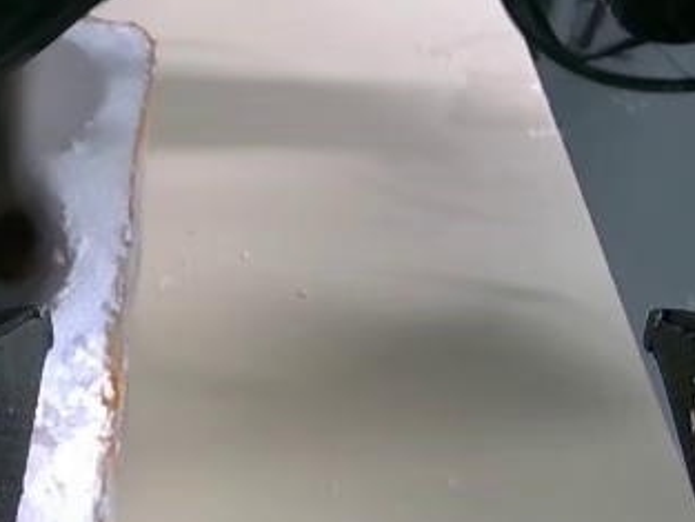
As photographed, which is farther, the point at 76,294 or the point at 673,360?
the point at 76,294

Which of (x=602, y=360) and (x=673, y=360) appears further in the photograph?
(x=602, y=360)

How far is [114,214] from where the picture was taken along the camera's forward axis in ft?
0.751

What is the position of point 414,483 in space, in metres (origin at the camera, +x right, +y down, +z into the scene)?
(0.021, 0.073, 0.291)

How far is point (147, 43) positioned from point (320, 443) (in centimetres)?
14.6

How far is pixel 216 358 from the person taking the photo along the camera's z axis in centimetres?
31.6

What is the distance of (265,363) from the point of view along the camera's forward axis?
0.318 meters

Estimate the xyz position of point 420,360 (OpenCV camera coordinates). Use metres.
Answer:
(0.027, 0.037, 0.332)

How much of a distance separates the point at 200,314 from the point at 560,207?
0.612ft

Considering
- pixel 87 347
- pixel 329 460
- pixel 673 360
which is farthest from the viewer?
pixel 329 460

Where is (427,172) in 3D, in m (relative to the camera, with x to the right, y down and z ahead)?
(0.037, -0.042, 0.426)

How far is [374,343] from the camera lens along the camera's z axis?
335 millimetres

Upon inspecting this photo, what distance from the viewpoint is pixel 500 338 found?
0.348 metres

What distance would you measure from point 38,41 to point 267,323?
0.675ft

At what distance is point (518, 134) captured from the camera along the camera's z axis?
18.37 inches

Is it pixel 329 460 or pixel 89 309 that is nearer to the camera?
pixel 89 309

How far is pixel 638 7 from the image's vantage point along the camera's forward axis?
329 millimetres

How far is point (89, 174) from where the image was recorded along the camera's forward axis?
23.9 centimetres

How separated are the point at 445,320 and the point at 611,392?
6.7 cm

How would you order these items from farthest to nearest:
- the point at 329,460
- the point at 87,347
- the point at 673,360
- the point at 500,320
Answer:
the point at 500,320
the point at 329,460
the point at 87,347
the point at 673,360

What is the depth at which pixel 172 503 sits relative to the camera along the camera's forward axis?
270 millimetres

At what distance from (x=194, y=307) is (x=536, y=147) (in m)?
0.214
